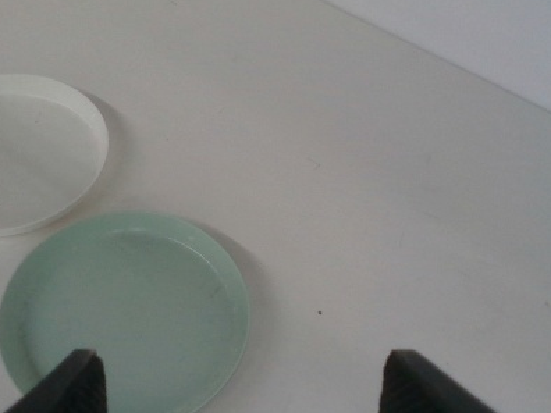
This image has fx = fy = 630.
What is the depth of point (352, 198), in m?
0.556
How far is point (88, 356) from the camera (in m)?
0.109
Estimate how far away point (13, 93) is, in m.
0.615
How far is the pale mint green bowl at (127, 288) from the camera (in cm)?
48.1
